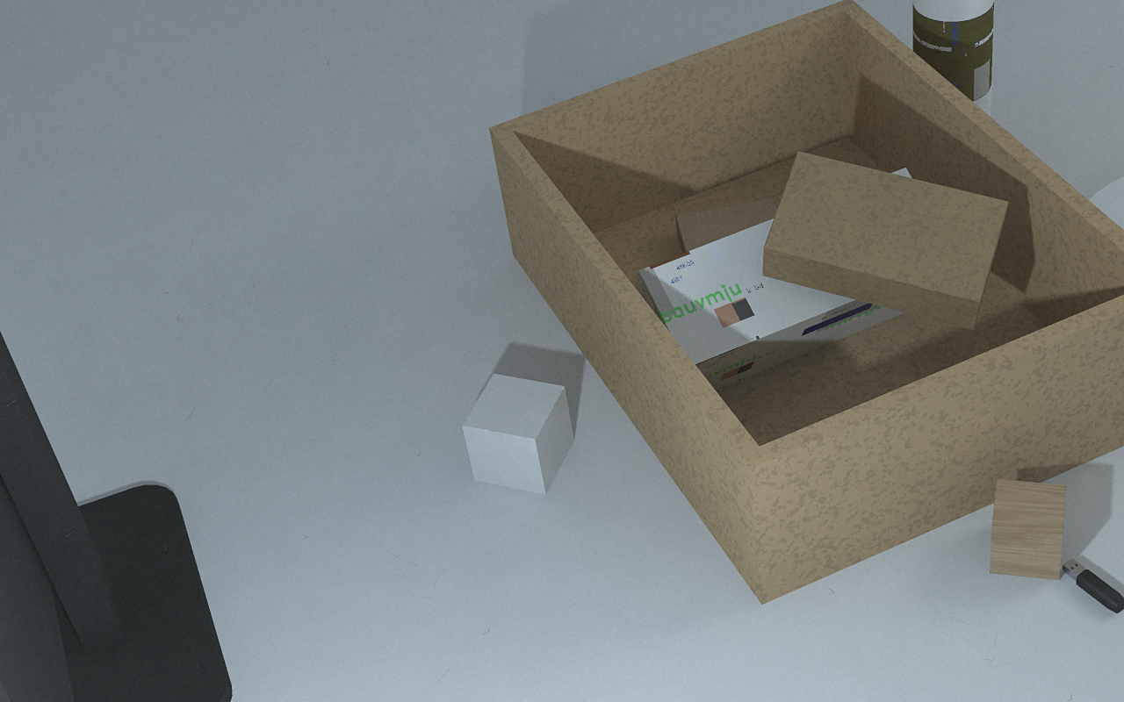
Does the box at 884,239 measure less than 5 inches from side to side? Yes or no?
Answer: yes
How long is the box at 884,239 please in inches?
Answer: The estimate for the length of the box at 884,239 is 5.6 inches.
